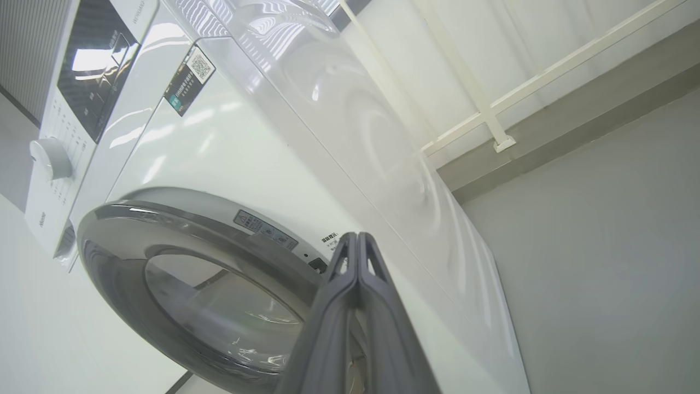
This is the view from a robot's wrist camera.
How much farther from the camera is pixel (x=553, y=99) than pixel (x=261, y=188)?
Answer:
28.8in
How far is the dial at (x=50, y=158) away from pixel (x=261, y=188)?
Answer:
11.3in
Which of these two is further from the camera: the dial at (x=50, y=158), pixel (x=566, y=271)?
Answer:
pixel (x=566, y=271)
Can you tell how far pixel (x=245, y=105) is from the camera?
Answer:
8.9in
Work out which of pixel (x=322, y=100) and pixel (x=628, y=251) is closer to the camera.
Answer:
pixel (x=322, y=100)
Is pixel (x=241, y=51) less than 5in away from where the picture was taken? Write 1 for yes and 0 for no.
Answer:
0
